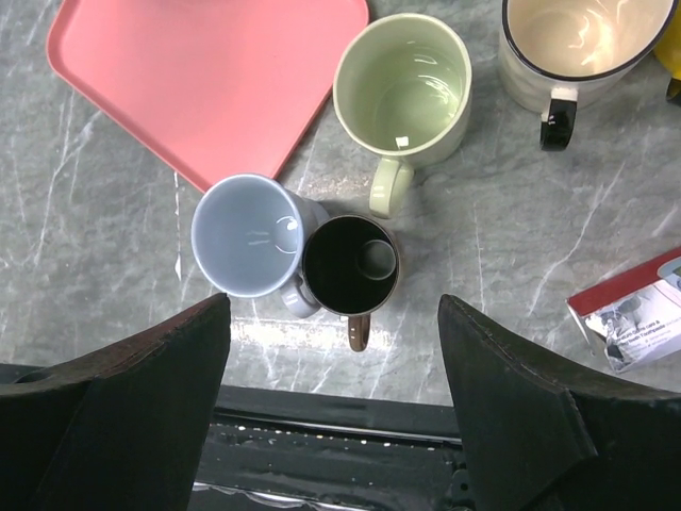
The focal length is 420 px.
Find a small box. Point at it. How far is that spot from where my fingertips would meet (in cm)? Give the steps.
Where the fingertips would meet: pixel (333, 305), depth ≈ 14.9 cm
Small box: pixel (633, 309), depth ≈ 26.7 cm
Forward = object depth - fingertip depth = 26.7 - 14.9 = 11.8 cm
Right of the fingertips ≈ 18.9 cm
Down from the fingertips ≈ 1.8 cm
Distance = √(forward² + right² + down²) = √(11.8² + 18.9² + 1.8²) = 22.4 cm
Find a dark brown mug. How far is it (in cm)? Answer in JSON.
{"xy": [352, 266], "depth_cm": 35.1}
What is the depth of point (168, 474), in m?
0.099
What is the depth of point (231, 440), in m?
0.406
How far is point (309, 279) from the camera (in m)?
0.284
